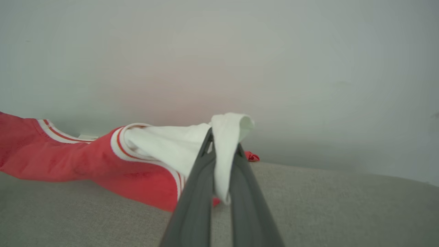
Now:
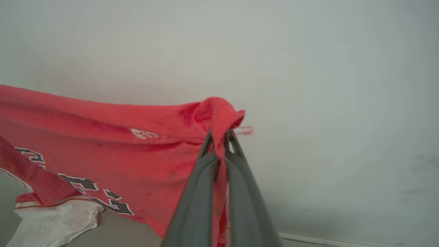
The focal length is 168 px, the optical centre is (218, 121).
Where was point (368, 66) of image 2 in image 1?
out of view
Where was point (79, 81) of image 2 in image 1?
[76, 10]
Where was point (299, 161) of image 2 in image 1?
[308, 82]
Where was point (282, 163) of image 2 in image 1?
[289, 86]
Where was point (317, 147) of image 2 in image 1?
[327, 62]
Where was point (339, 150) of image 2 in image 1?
[351, 63]
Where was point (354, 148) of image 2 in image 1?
[367, 60]
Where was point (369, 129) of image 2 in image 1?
[384, 32]
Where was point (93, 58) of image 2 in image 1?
out of view
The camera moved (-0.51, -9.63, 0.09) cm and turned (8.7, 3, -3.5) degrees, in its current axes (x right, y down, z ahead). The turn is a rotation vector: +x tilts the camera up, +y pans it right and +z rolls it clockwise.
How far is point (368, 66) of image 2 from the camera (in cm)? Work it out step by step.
In image 1: out of view, so can't triangulate
Estimated depth ≈ 22.4 cm
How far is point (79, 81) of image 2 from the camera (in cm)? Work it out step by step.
In image 1: (76, 10)
Lens distortion: too large to triangulate
Estimated depth ≈ 29.8 cm
